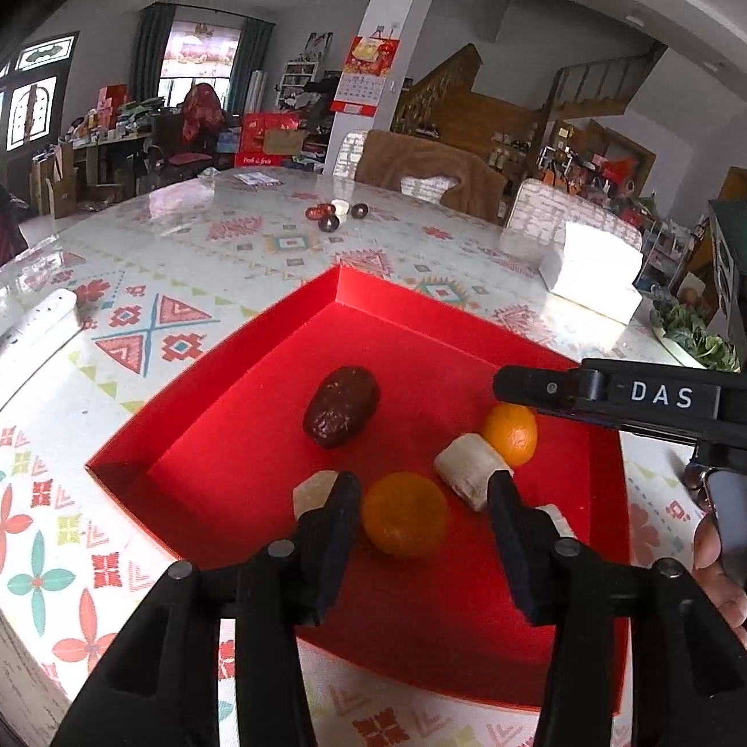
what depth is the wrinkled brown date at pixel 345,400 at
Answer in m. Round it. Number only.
0.17
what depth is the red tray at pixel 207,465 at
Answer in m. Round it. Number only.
0.15
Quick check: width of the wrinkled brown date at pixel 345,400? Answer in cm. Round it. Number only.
3
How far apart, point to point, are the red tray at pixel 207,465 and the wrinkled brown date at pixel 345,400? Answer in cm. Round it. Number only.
8
